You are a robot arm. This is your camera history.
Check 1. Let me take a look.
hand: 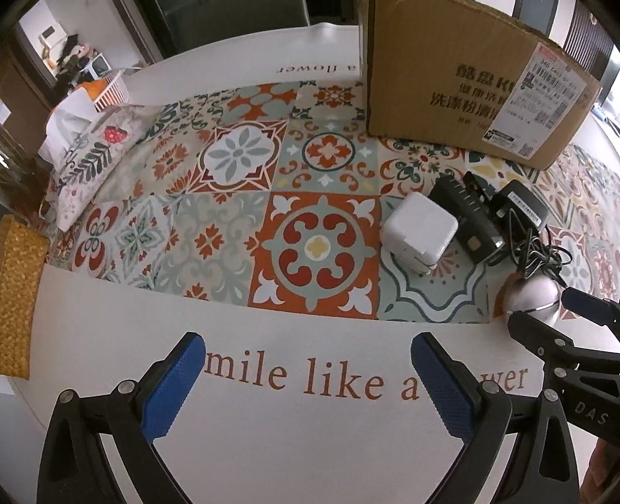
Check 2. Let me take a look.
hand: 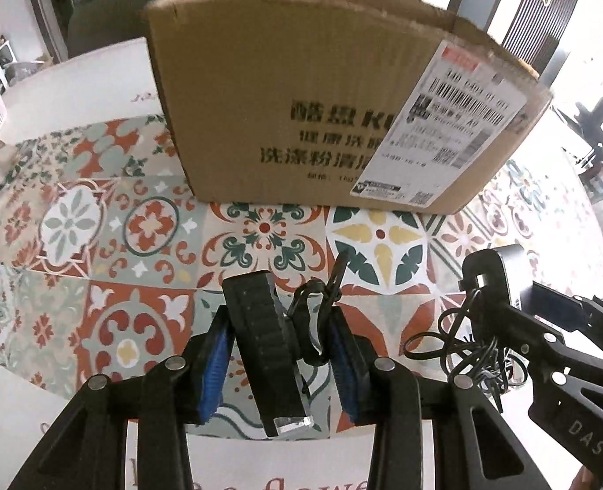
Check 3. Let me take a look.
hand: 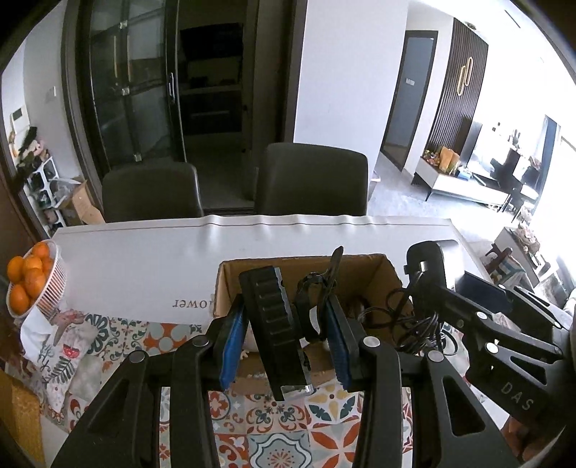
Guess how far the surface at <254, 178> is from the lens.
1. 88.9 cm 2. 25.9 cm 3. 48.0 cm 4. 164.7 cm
4
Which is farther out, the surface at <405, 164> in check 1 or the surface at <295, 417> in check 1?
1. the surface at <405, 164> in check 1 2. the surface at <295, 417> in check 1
1
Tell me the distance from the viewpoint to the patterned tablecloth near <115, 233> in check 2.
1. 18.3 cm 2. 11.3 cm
1
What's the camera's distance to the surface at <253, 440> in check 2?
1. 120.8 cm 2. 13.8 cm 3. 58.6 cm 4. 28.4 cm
2
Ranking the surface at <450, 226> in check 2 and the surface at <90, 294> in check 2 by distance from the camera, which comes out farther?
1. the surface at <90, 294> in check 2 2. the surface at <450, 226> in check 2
2
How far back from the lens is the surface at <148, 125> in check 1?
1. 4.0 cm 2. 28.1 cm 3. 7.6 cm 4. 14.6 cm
2
